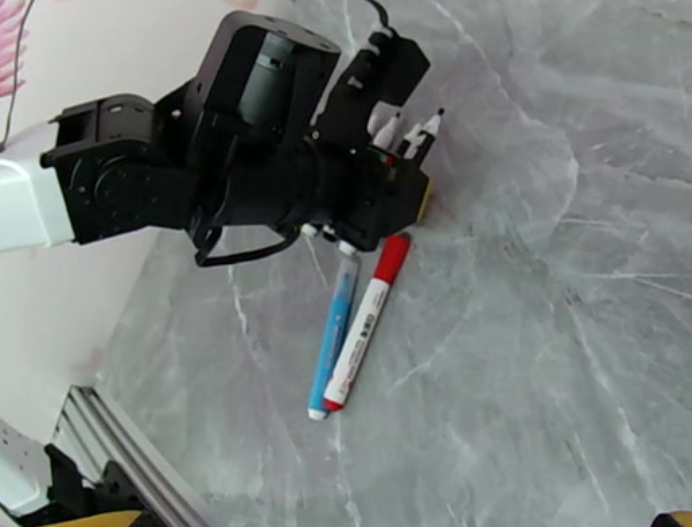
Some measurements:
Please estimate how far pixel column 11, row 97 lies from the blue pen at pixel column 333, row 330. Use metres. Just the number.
0.56

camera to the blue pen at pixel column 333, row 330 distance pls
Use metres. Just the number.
0.46

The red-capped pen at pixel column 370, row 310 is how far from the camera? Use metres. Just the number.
0.44

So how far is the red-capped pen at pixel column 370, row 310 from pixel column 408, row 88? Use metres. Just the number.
0.17

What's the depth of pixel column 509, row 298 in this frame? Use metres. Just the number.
0.38

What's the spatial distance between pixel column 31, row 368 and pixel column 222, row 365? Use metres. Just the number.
0.39

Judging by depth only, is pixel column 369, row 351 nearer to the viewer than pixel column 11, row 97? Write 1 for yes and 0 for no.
1

